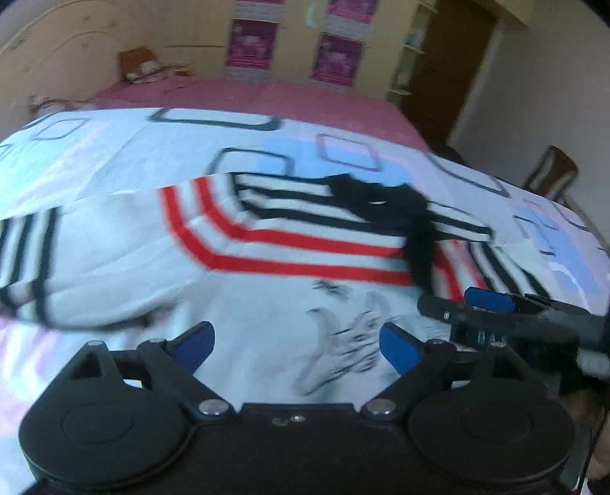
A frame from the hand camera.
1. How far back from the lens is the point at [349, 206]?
I'd estimate 13.4 in.
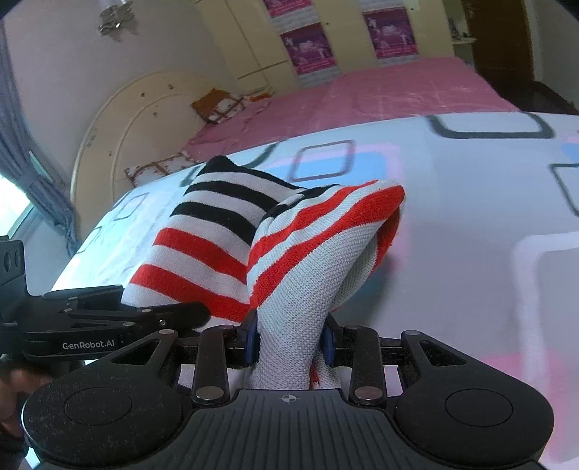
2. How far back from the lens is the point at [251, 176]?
I'd estimate 9.6 in.
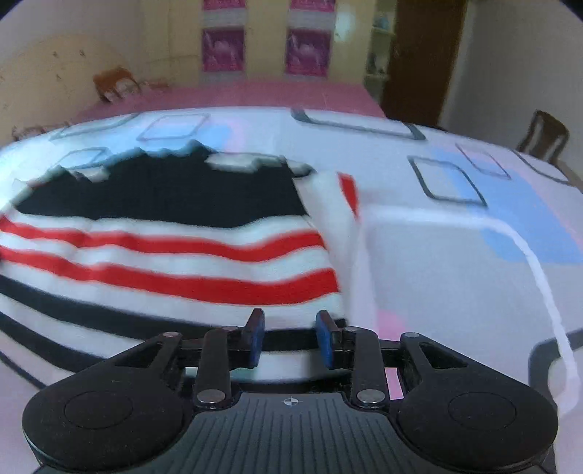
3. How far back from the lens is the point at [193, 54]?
I'd estimate 73.2 in.
